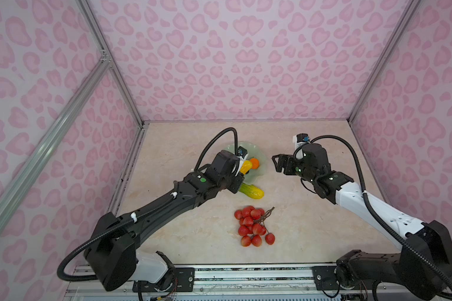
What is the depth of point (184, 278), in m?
0.75
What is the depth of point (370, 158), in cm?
111.9
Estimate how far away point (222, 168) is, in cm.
61.1
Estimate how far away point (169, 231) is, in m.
0.86
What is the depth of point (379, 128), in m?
1.05
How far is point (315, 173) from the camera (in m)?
0.66
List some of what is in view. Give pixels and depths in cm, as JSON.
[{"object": "aluminium base rail", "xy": [285, 280], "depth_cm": 75.8}]
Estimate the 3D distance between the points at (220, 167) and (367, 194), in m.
0.37
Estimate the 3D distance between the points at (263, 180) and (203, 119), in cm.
51.2
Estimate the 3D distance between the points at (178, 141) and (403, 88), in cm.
103.5
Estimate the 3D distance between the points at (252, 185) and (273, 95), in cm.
48.4
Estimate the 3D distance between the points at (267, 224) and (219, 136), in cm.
45.4
